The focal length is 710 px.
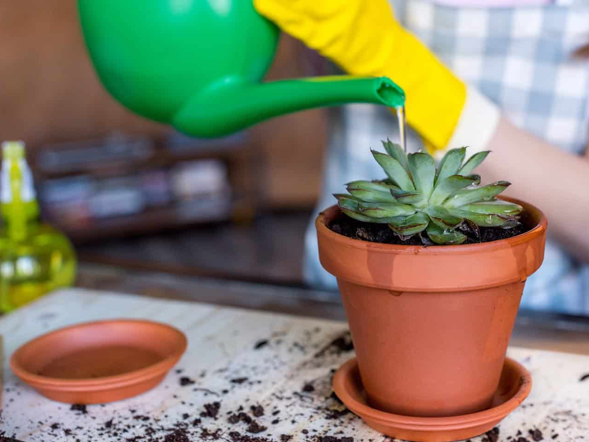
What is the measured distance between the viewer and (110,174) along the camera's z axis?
134 inches

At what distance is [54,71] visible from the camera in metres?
3.38

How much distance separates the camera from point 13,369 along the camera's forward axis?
68cm

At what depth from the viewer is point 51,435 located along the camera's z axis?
626 mm

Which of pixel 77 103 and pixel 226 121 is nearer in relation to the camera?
pixel 226 121

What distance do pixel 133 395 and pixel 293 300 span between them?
12.8 inches

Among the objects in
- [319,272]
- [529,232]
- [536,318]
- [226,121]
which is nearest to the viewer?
[529,232]

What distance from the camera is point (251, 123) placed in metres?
0.75

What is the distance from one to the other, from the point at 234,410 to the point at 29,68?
9.96 ft

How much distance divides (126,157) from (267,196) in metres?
0.83

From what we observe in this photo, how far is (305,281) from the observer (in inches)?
48.4

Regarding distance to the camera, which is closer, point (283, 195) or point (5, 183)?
point (5, 183)

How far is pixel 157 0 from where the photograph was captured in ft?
2.27

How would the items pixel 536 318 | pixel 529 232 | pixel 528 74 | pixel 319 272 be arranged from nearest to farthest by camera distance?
pixel 529 232 → pixel 536 318 → pixel 528 74 → pixel 319 272

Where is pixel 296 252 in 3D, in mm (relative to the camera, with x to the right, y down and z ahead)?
(11, 148, 3287)

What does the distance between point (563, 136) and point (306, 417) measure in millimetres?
635

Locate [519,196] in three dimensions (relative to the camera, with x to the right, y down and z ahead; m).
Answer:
(0.29, -0.03, 0.92)

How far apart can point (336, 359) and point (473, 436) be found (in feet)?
0.63

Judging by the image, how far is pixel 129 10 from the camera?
2.29ft

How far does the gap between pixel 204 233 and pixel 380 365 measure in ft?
10.2

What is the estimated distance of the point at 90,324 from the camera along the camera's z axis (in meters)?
0.77

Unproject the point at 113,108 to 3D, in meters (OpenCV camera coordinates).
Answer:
(-0.89, -0.55, 3.51)

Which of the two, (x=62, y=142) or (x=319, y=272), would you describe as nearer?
(x=319, y=272)
